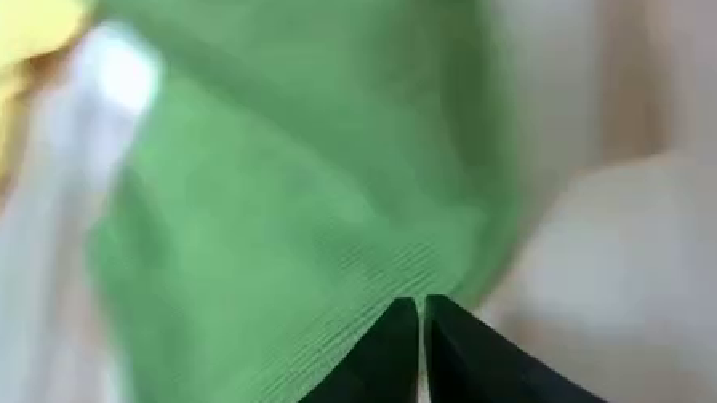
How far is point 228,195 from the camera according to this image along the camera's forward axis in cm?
19.9

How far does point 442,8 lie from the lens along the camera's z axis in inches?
6.17

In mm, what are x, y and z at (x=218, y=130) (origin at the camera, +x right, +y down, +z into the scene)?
(-57, -29, 213)

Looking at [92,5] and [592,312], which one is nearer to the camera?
[592,312]

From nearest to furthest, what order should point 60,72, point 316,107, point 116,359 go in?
point 316,107 → point 116,359 → point 60,72

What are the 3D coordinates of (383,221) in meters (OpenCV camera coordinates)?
(0.007, 0.006, 0.149)

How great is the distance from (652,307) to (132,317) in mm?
198

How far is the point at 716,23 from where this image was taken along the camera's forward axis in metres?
0.112

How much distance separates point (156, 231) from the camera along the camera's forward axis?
0.224 meters

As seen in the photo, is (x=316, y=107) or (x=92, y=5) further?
(x=92, y=5)

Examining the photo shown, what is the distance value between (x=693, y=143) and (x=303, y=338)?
11.4 centimetres

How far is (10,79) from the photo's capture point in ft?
1.227

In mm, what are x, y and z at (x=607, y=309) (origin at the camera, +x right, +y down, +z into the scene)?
(54, 23, 110)

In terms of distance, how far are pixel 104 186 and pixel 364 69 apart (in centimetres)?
17.5

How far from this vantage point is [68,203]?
29.7cm

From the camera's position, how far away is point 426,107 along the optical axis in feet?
0.488

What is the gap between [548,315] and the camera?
117mm

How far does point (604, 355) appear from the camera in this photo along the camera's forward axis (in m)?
0.108

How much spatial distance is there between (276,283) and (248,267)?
1.6 cm

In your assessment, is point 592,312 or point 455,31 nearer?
point 592,312

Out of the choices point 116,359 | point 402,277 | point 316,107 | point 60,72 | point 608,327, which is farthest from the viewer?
point 60,72

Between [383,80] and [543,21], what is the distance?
1.89 inches

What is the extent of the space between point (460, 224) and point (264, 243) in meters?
0.074
